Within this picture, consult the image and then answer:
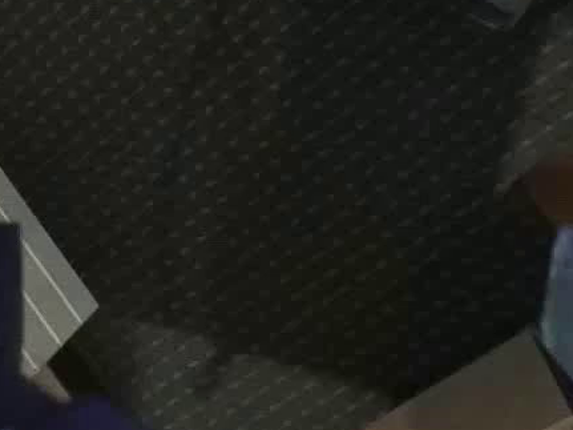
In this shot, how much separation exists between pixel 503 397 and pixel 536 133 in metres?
0.33

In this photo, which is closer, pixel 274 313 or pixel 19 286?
pixel 19 286

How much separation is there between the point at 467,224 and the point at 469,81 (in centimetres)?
17.4

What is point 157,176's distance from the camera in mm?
1288

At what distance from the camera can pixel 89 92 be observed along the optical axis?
1.27 m

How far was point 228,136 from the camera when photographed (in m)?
1.27

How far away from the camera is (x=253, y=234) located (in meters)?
1.29

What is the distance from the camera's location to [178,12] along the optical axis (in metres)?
1.24

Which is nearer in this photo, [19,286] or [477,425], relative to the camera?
[19,286]

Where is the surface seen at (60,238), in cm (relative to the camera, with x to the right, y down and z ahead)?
(-31.1, 3.4, 132.0)

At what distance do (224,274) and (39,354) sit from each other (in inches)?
15.90

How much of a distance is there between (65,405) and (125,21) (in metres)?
1.20

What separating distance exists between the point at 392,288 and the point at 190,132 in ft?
1.06

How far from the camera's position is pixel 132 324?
4.372ft

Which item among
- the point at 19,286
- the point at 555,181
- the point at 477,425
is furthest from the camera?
the point at 555,181

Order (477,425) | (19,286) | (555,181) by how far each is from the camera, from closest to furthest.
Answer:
(19,286) < (477,425) < (555,181)

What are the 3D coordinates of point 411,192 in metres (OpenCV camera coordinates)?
(0.150, -0.030, 1.256)

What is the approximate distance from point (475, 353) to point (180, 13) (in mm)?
562

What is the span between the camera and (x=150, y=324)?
4.362ft

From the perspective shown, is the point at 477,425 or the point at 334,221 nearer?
the point at 477,425

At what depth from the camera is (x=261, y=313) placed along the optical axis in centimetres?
130.8

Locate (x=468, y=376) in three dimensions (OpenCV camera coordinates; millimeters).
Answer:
(205, 185, 1209)

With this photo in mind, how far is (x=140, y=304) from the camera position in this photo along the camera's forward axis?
132.7 cm
